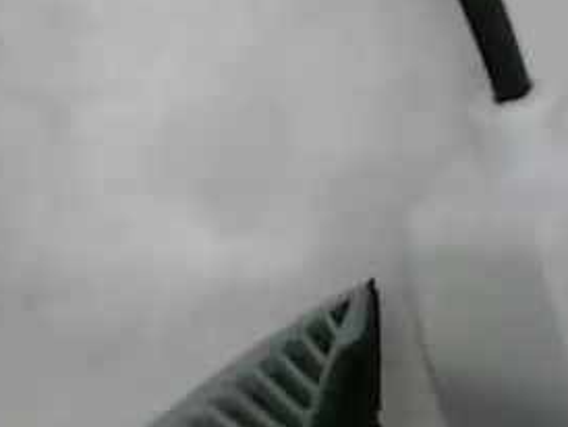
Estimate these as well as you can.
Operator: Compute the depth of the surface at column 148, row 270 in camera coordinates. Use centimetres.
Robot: 14.7 cm
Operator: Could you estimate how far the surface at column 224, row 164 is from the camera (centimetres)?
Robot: 13.7 cm
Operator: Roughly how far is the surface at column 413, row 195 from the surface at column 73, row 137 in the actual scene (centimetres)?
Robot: 4.9 cm
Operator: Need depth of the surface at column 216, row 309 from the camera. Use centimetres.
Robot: 14.8 cm
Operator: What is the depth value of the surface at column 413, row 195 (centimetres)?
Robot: 13.4 cm
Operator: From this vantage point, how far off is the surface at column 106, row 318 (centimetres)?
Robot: 15.2 cm
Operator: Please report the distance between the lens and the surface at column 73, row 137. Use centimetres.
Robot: 13.9 cm
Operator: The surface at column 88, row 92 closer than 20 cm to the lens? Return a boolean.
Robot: True
